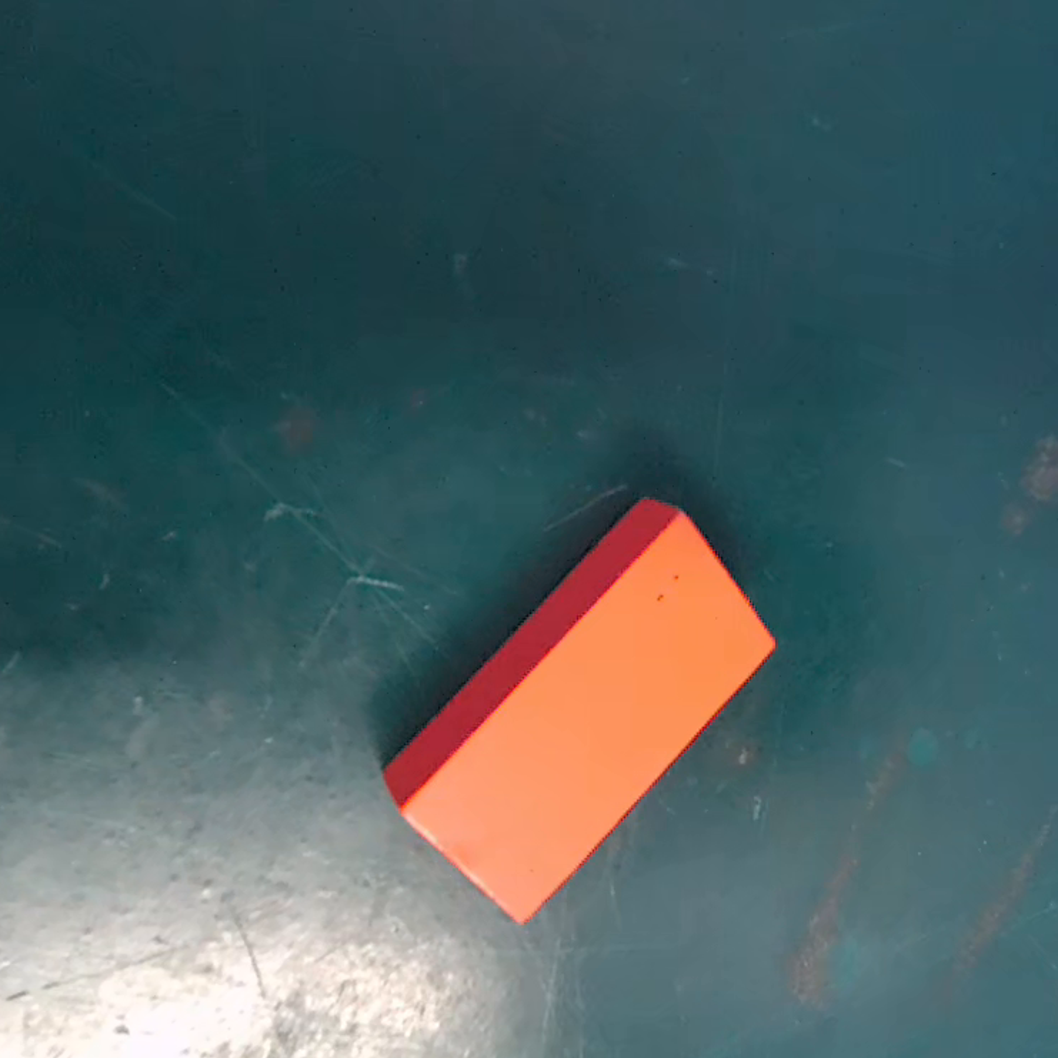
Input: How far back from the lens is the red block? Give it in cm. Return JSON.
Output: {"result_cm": 14.8}
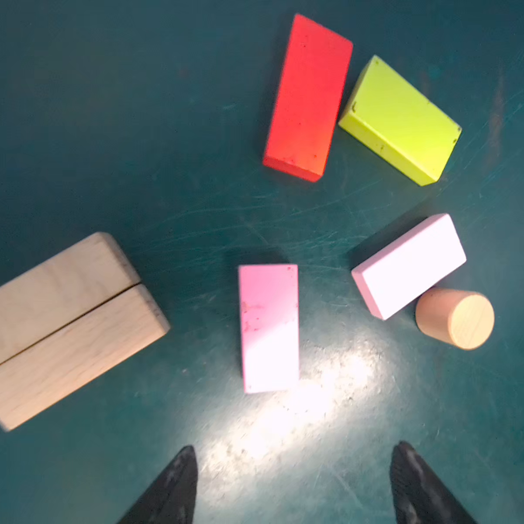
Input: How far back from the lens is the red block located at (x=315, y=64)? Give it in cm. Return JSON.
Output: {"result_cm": 13.6}
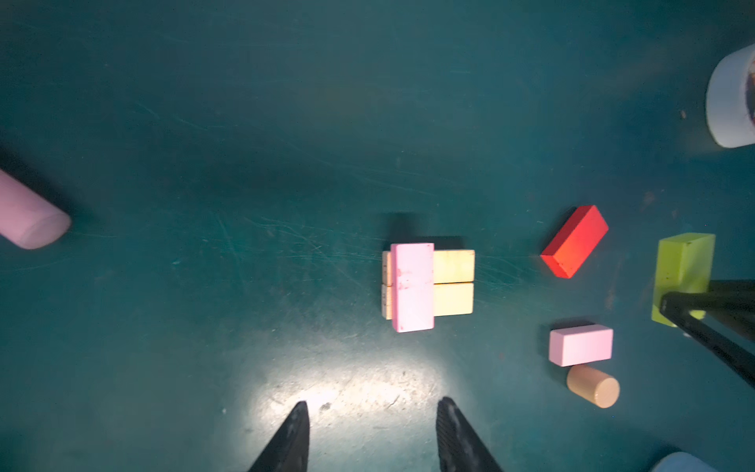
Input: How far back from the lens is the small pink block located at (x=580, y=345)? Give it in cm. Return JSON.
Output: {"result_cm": 25.2}
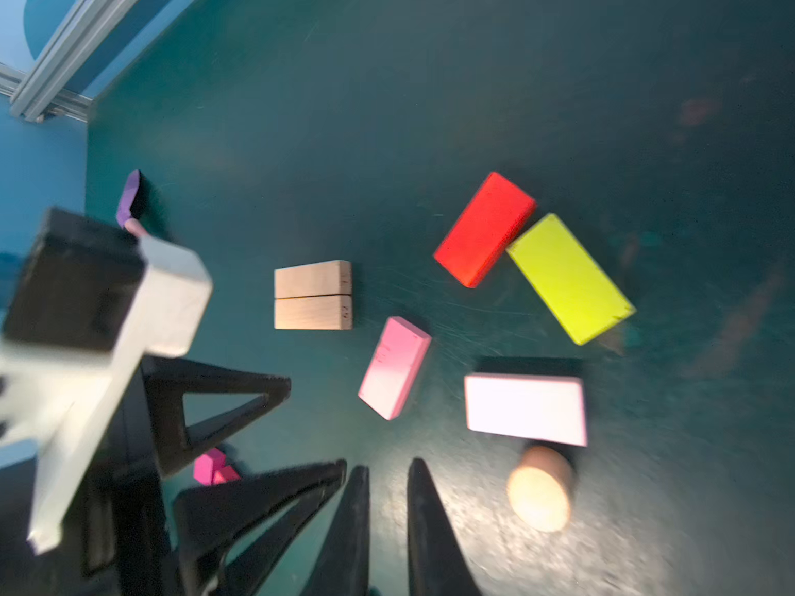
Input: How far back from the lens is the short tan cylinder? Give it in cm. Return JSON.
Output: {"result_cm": 16.9}
